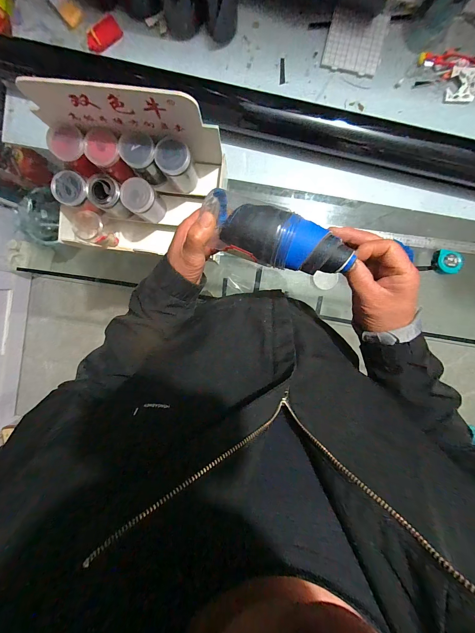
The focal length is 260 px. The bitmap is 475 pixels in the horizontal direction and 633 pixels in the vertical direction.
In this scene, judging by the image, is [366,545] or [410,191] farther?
[410,191]

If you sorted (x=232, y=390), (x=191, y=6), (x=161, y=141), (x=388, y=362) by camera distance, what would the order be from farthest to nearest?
(x=191, y=6) > (x=161, y=141) > (x=388, y=362) > (x=232, y=390)

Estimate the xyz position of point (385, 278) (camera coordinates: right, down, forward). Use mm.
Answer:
(171, -45, 309)

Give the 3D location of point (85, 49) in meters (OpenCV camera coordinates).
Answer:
(-0.428, -0.751, 0.706)

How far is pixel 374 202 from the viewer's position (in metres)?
0.733

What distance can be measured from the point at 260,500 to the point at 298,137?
2.964ft

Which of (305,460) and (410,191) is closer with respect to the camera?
(305,460)

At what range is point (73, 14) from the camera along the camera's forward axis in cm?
66.8

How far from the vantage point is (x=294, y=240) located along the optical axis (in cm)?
29.8

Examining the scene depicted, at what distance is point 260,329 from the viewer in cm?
32.6

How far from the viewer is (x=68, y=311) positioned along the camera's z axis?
4.892 ft

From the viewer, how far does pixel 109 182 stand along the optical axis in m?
0.573

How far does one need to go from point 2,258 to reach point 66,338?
20.41 inches

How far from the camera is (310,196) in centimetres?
74.3

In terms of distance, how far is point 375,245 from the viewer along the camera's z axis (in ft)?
0.992

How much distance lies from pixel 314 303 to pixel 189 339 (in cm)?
55.9

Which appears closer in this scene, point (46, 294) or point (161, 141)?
point (161, 141)

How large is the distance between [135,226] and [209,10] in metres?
0.558

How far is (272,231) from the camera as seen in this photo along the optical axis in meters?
0.299

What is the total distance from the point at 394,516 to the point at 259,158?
2.640ft

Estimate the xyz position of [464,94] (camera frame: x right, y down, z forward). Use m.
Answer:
(0.603, -0.591, 0.698)

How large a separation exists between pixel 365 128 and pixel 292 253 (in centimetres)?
72.0

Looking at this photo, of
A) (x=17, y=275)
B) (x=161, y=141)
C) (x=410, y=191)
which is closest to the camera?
(x=161, y=141)
